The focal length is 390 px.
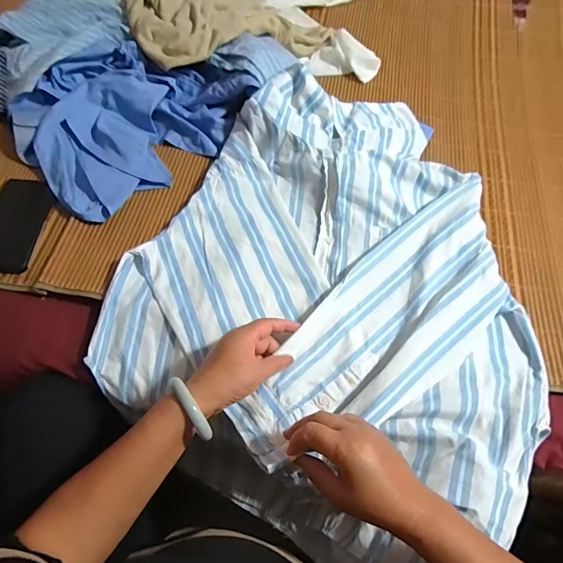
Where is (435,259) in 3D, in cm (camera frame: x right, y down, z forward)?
(21.1, -2.4, 57.5)

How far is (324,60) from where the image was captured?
0.82 meters

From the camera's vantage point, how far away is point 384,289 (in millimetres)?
550

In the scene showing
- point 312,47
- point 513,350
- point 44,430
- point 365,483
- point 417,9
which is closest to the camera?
point 365,483

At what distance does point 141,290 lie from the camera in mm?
503

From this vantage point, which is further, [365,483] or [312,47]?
[312,47]

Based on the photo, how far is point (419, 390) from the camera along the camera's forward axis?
0.47 meters

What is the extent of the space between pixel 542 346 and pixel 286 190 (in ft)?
1.35

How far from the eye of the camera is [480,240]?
594 mm

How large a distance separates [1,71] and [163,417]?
2.148 feet

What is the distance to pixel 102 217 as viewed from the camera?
562 millimetres

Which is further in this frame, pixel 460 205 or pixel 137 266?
pixel 460 205

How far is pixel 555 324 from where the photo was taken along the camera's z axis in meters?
0.55

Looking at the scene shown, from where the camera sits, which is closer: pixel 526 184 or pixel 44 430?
pixel 44 430

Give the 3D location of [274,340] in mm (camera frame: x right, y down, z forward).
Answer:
(-10, 74, 466)

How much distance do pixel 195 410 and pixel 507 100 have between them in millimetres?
813

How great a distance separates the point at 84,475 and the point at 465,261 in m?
0.54

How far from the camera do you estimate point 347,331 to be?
19.76 inches

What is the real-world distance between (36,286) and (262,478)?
0.41 m

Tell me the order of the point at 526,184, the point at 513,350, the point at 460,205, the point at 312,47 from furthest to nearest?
the point at 312,47, the point at 526,184, the point at 460,205, the point at 513,350

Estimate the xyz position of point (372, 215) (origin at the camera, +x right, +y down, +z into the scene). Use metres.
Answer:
(0.130, -0.091, 0.606)

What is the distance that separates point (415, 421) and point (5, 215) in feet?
2.09

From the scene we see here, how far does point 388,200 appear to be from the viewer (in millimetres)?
616
